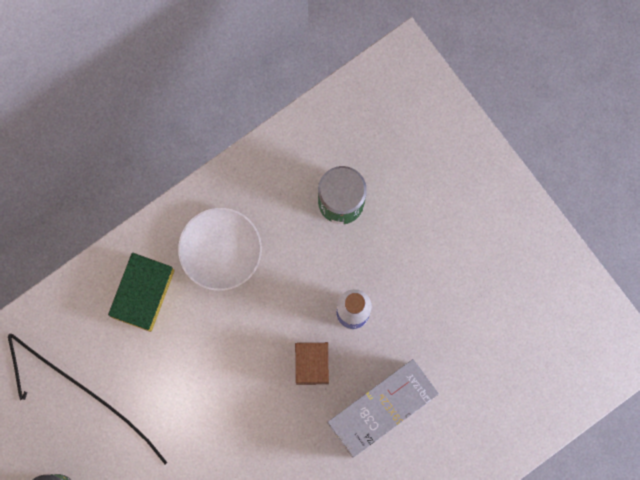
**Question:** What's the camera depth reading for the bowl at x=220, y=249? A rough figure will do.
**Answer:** 2.3 meters.

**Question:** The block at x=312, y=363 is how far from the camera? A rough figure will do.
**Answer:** 2.2 meters.

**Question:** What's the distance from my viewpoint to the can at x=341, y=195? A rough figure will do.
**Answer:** 2.2 meters.

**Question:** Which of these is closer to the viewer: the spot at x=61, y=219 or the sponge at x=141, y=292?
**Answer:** The sponge at x=141, y=292.

